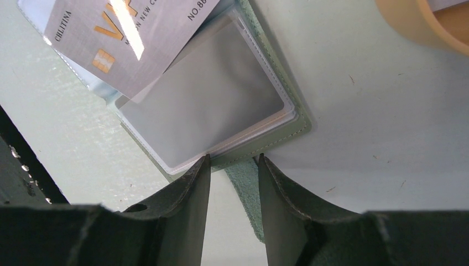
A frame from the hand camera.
In image coordinates, is the white card seen at x=124, y=37 located right or left of the card holder seen at x=220, y=108? Format: JSON
=> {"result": "left"}
As seen in the frame, should the card holder seen at x=220, y=108 be carried up or down to reach the white card seen at x=124, y=37? Format: JSON
=> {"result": "up"}
